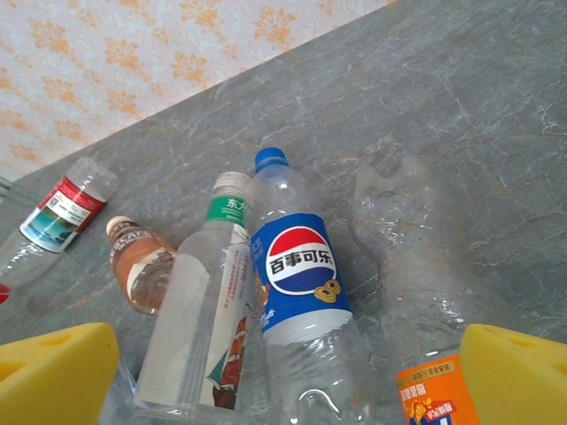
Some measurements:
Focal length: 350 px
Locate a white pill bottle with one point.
Not in frame.
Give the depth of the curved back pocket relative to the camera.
Not in view.
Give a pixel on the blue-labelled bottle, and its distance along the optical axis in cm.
(297, 275), 22.7 cm
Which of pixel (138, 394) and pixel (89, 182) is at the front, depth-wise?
Pixel (138, 394).
